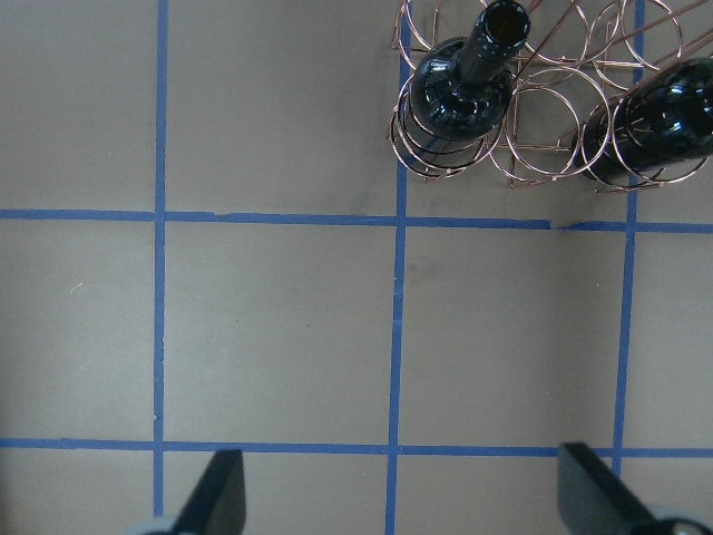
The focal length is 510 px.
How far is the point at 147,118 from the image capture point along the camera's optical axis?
0.517 m

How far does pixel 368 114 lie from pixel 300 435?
1.116ft

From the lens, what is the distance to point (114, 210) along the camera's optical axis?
1.714 ft

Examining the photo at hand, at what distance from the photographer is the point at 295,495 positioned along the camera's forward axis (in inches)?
21.50

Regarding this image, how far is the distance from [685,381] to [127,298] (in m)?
0.593

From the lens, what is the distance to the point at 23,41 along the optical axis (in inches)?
20.04

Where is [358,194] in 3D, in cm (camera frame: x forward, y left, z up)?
(52.7, 0.5, 7.1)

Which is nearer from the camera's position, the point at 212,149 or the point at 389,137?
the point at 389,137

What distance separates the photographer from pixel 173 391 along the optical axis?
1.758ft

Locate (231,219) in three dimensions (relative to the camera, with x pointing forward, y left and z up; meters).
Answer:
(0.525, 0.135, 0.046)

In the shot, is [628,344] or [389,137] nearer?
[389,137]

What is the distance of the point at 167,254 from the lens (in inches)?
20.72

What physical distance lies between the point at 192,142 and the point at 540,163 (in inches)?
14.01

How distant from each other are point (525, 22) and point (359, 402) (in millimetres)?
395

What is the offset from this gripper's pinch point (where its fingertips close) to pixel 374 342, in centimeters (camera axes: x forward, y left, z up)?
(37.8, -0.1, -2.2)

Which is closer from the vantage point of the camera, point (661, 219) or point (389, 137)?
point (389, 137)

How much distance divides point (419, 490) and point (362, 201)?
31.3cm

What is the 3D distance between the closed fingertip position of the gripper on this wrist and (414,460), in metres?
0.417

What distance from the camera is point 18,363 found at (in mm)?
530

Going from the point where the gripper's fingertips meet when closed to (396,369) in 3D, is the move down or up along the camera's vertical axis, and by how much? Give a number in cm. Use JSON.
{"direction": "down", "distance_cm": 5.1}

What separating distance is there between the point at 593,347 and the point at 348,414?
0.878ft

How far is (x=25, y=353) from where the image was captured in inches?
20.86

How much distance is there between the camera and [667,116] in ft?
1.195

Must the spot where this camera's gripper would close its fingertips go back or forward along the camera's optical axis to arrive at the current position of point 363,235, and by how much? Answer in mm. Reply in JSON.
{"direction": "forward", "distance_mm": 370}

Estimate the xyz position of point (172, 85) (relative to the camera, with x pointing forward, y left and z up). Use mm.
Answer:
(515, 191, 179)
